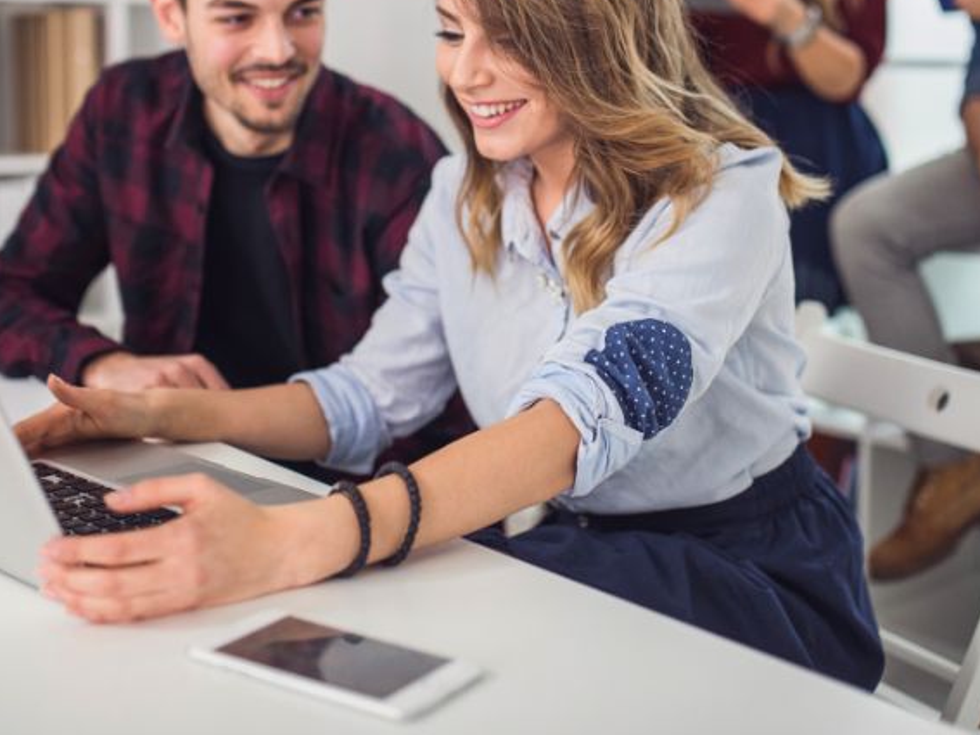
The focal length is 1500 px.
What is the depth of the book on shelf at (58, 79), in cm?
339.5
